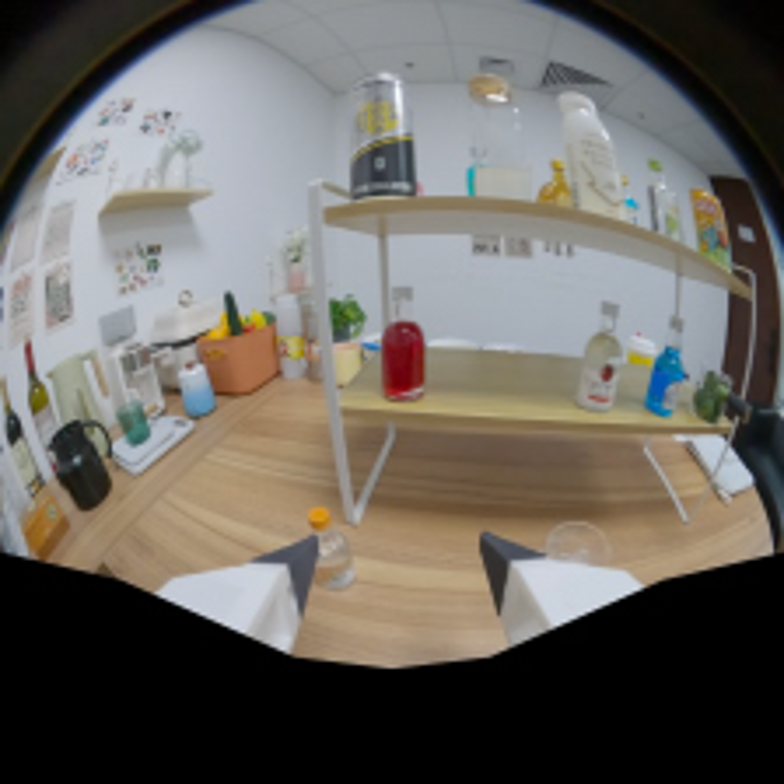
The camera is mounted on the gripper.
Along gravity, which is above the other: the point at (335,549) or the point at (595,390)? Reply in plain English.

The point at (595,390) is higher.

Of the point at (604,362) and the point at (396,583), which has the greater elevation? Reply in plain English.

The point at (604,362) is higher.

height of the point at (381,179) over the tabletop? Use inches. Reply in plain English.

Its height is 14 inches.

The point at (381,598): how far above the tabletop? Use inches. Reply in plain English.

Its height is 0 inches.

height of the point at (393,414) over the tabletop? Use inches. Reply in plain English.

It's 6 inches up.

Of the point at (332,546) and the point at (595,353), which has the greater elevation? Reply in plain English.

The point at (595,353) is higher.

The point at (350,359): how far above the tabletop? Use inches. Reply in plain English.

It's 3 inches up.

